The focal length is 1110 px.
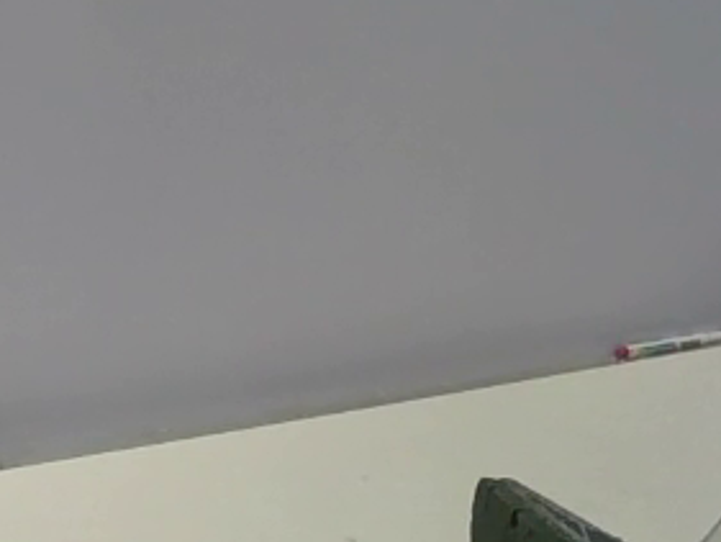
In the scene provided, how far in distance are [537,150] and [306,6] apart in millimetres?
245

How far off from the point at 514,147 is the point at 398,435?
0.248 m

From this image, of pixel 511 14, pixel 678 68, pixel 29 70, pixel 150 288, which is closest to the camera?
pixel 29 70

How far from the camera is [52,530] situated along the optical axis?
0.697 metres

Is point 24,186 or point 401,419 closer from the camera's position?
point 24,186

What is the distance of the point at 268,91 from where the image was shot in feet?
2.616

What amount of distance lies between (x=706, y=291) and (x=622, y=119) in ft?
0.729

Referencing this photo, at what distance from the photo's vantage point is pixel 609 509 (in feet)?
2.585

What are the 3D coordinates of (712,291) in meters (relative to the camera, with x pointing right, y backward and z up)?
(0.319, -1.096, -0.022)

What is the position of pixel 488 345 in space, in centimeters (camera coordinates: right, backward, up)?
(10.7, -99.3, -6.6)

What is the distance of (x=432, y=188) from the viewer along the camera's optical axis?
2.949 feet

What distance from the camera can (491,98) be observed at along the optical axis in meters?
0.892

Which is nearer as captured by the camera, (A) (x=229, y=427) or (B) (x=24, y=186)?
(B) (x=24, y=186)

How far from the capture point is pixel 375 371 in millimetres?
943

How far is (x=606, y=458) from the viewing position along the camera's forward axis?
0.854 meters

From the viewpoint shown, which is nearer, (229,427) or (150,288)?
(150,288)

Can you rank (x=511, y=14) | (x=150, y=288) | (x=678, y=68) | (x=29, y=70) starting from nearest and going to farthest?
1. (x=29, y=70)
2. (x=150, y=288)
3. (x=511, y=14)
4. (x=678, y=68)

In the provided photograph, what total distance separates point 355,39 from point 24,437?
1.247 feet

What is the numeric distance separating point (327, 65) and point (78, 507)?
1.170 feet

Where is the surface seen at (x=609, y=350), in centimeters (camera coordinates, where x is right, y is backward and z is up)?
(22.2, -106.5, -7.5)

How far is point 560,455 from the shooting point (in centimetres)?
84.8

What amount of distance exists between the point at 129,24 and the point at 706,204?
56.2 centimetres

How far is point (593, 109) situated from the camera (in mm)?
944
